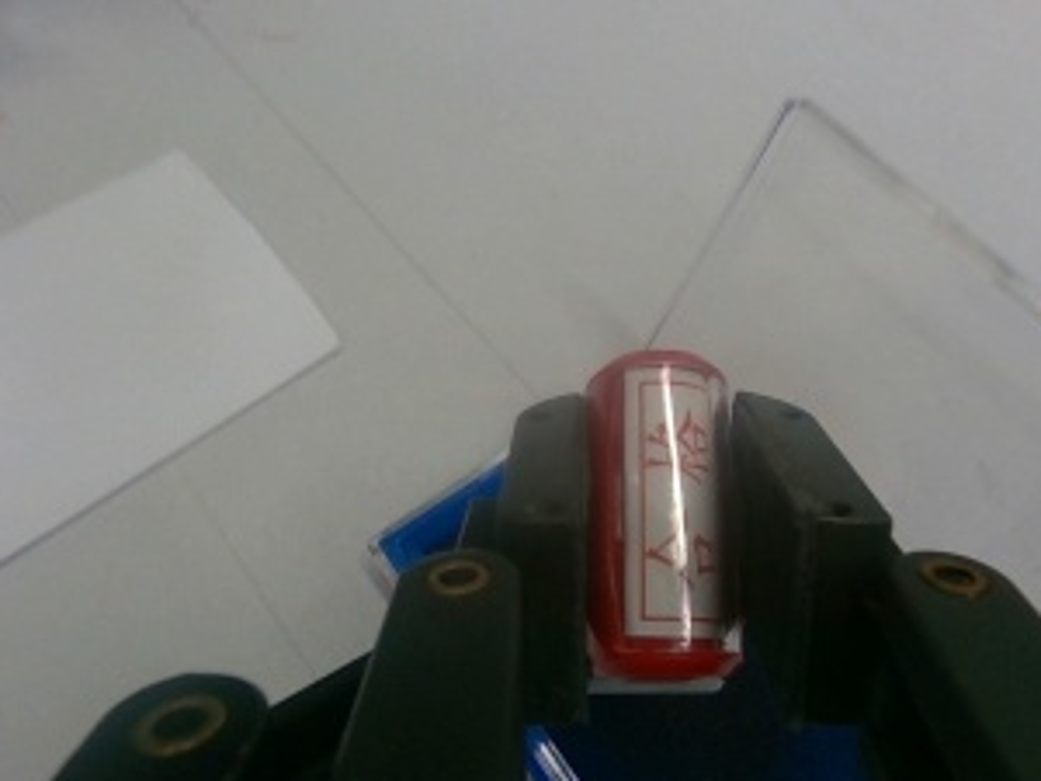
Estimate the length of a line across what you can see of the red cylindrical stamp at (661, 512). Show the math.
True span ~ 3.9 cm
Opposite edges: (660, 352), (664, 678)
Span in the image = sqrt((664 - 660)**2 + (678 - 352)**2) = 326 px
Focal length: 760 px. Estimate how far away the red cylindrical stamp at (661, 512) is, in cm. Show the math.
Depth = focal length * true span / span in the image = 760 * 3.9 / 326 = 9.1 cm
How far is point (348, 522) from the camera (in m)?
0.20
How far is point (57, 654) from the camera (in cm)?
18.5
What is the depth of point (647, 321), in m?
0.24
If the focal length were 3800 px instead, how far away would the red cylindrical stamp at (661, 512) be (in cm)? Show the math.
Depth = focal length * true span / span in the image = 3800 * 3.9 / 326 = 45.5 cm
